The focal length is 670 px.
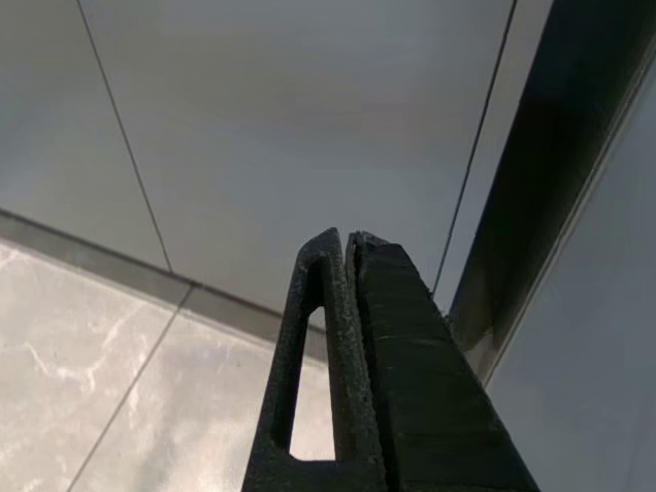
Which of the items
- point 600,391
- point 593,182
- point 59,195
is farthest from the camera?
point 59,195

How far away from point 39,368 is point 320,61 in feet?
2.05

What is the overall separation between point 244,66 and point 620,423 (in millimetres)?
419

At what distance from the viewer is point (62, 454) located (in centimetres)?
81.3

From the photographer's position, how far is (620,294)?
17.07 inches

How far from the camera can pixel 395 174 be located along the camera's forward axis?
1.800ft

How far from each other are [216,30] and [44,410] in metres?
0.59

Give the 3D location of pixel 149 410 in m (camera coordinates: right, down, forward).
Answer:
(-0.233, 0.213, 0.847)

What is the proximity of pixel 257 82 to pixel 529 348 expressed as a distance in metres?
0.30

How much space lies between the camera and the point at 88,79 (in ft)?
1.95

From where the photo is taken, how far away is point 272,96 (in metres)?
0.53

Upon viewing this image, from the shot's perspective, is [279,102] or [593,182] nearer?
[593,182]

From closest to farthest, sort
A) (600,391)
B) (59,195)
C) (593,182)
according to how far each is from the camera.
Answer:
(593,182) < (600,391) < (59,195)

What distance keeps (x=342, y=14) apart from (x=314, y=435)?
54.9 cm

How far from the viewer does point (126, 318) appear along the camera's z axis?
36.11 inches

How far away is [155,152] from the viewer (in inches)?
25.45

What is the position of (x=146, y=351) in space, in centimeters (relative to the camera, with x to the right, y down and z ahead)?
(-24.7, 14.4, 89.1)

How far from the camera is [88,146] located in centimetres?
68.5

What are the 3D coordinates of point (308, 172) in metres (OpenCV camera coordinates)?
(-0.017, -0.063, 0.586)

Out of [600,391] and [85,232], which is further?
[85,232]

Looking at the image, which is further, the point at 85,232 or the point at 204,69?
the point at 85,232

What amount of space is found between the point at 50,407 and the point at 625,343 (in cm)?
70.0

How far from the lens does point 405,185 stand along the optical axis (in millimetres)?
553
